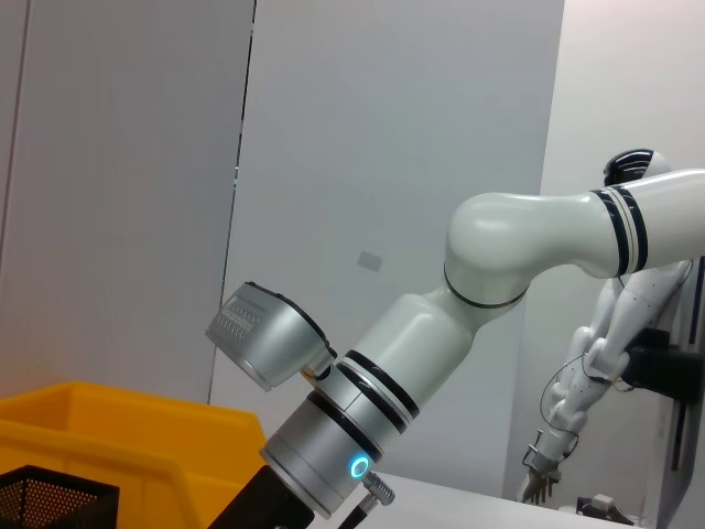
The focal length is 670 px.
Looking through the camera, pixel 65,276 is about 60.6 centimeters away.
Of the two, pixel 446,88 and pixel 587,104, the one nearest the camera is pixel 446,88.
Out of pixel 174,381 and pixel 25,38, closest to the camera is pixel 25,38.
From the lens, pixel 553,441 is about 195.7 centimeters away.
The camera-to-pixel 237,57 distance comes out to 88.8 centimeters.
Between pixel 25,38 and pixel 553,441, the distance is 179.9 centimeters.
